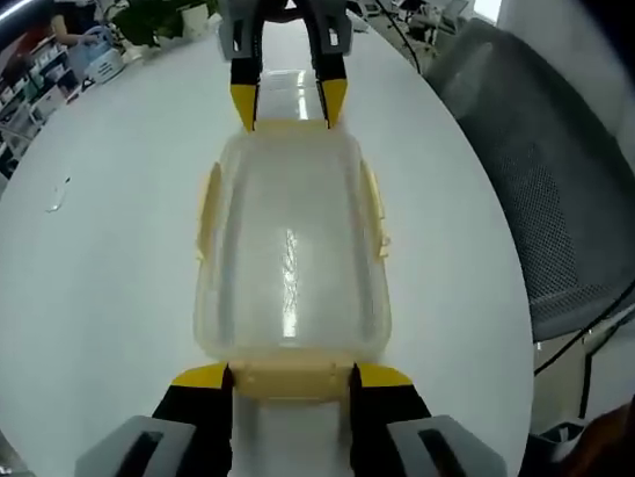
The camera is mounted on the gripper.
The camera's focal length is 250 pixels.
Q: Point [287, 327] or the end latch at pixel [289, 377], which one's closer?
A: Closer: the end latch at pixel [289, 377]
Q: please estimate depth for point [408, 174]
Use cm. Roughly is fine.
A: 22 cm, roughly.
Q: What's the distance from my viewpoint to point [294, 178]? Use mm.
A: That's 178 mm.
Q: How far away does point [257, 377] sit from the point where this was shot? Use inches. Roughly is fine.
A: Close to 4 in.
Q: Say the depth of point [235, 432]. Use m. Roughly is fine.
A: Maybe 0.12 m.
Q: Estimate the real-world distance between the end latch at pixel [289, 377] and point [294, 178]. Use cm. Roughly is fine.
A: 13 cm
